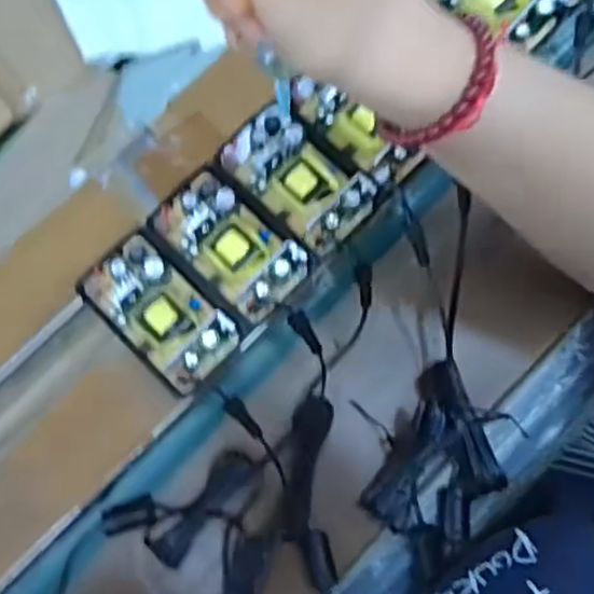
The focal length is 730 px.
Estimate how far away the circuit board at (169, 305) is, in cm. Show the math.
Opposite edges: (101, 258), (216, 370)
Actual size ≈ 7.8 cm
Apparent size = sqrt((216 - 101)^2 + (370 - 258)^2) = 161 px
Distance from the camera = focal length * actual size / apparent size = 730 * 7.8 / 161 = 35.4 cm
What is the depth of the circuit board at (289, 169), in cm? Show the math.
Opposite edges: (240, 128), (355, 231)
Actual size ≈ 7.9 cm
Apparent size = sqrt((355 - 240)^2 + (231 - 128)^2) = 154 px
Distance from the camera = focal length * actual size / apparent size = 730 * 7.9 / 154 = 37.4 cm
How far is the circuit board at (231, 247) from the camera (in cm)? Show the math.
Opposite edges: (177, 191), (287, 301)
Actual size ≈ 7.7 cm
Apparent size = sqrt((287 - 177)^2 + (301 - 191)^2) = 156 px
Distance from the camera = focal length * actual size / apparent size = 730 * 7.7 / 156 = 36.0 cm
